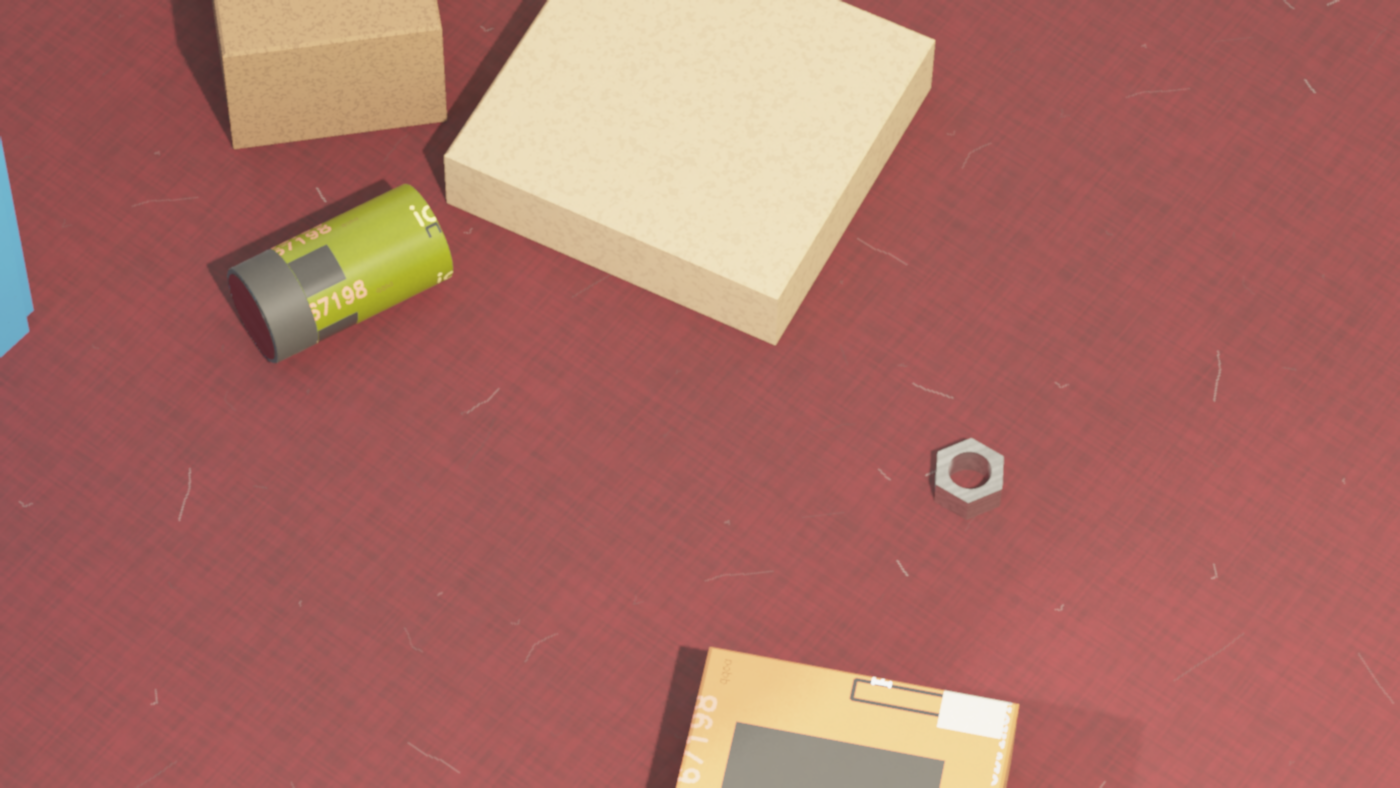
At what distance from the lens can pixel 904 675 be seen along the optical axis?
1.137m

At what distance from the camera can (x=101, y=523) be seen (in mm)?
1157

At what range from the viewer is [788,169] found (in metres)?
1.189

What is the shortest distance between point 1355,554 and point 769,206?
0.168 m

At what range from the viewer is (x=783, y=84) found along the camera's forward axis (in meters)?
1.203

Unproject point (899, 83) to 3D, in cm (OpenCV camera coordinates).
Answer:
(5.0, -7.8, 120.3)

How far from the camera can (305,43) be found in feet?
3.888

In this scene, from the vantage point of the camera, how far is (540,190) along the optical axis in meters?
1.184

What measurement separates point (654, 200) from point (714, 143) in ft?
0.075

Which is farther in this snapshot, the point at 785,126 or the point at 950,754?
the point at 785,126

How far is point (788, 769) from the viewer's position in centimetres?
108.9

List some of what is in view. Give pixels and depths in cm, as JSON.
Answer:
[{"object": "battery", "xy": [340, 273], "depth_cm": 116.8}, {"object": "box", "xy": [693, 142], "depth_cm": 119.3}]

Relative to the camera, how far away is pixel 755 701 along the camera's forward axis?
1098mm

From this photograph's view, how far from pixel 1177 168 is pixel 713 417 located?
14.1 cm

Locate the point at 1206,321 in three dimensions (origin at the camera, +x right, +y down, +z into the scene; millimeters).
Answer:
(127, -18, 1192)

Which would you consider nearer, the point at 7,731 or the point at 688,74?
the point at 7,731
